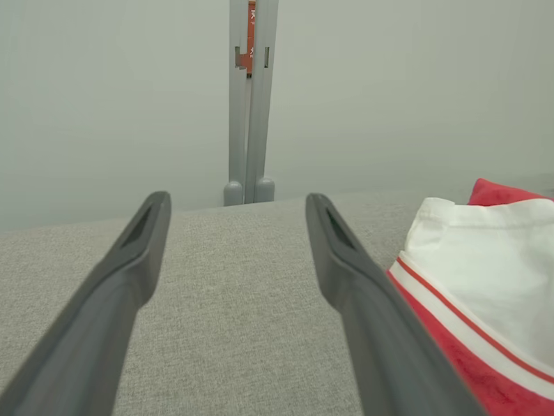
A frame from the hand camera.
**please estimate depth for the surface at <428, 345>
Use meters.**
0.067m

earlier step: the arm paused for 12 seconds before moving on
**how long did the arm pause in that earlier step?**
it paused for 12 seconds.

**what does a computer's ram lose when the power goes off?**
the data stored in it

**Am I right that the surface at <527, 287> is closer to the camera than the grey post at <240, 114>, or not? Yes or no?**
Yes

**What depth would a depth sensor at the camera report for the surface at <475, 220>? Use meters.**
0.257m

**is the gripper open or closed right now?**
the gripper is open.

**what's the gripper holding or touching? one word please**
nothing

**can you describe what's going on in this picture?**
two dark grey fingers reach in over a plain grey textured surface, with a pale wall behind it. some red and white fabric lies on the right, and a pair of grey metal uprights stands at the back.

